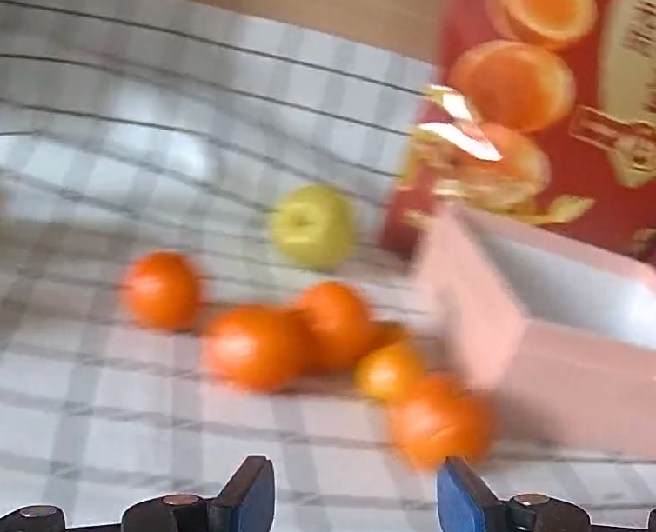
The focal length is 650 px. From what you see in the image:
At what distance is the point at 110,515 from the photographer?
211 mm

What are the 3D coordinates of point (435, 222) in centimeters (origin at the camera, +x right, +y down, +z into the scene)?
(8.0, -3.3, 48.2)

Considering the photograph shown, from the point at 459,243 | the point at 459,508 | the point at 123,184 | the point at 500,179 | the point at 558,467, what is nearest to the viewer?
the point at 459,508

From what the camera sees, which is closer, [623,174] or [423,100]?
[623,174]

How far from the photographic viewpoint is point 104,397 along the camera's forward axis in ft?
0.892

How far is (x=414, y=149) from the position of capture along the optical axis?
52.8 centimetres

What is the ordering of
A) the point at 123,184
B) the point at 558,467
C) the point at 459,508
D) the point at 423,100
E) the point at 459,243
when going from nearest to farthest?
the point at 459,508 < the point at 558,467 < the point at 459,243 < the point at 123,184 < the point at 423,100

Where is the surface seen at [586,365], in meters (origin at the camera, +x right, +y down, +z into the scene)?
(0.133, 0.050, 0.314)

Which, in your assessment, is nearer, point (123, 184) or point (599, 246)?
point (123, 184)

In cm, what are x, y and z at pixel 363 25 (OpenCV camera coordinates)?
(2.9, -20.8, 53.5)

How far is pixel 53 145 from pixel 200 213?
123 mm

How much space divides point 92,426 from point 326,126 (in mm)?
373

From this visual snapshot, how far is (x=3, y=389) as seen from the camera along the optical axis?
0.833 ft

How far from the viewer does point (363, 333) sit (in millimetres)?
327

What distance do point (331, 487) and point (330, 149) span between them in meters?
0.363

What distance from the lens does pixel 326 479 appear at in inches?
10.37

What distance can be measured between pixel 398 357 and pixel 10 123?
1.131 feet

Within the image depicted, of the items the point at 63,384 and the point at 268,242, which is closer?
the point at 63,384

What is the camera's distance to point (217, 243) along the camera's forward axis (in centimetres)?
46.3

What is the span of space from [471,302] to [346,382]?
8.7 centimetres

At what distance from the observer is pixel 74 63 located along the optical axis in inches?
18.16

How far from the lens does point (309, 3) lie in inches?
20.49

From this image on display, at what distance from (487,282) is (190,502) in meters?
0.276
